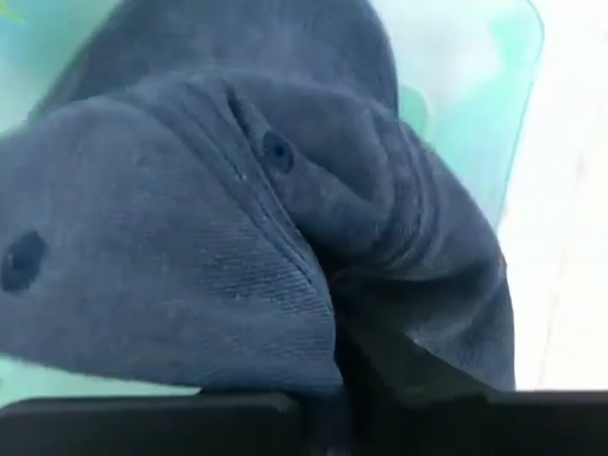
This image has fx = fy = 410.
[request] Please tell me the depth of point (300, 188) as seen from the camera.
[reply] Around 8.7 centimeters.
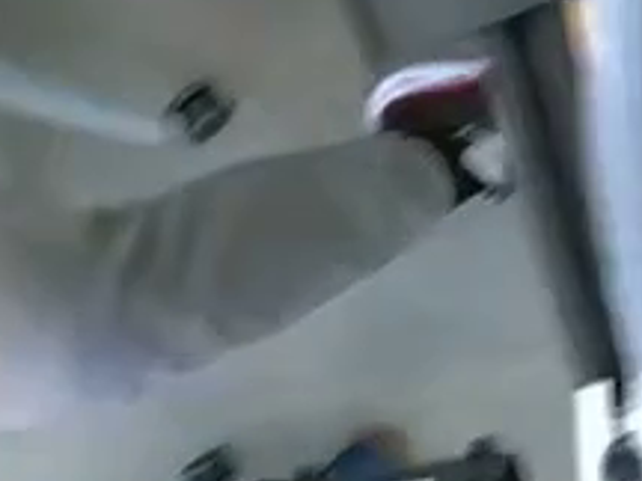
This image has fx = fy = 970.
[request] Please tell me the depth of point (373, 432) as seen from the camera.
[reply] Around 126.1 centimeters.
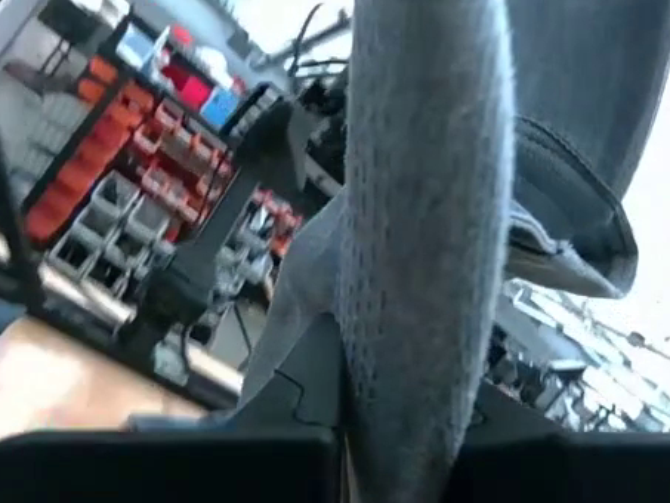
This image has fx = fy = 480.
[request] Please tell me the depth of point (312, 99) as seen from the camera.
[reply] Around 45.1 centimeters.
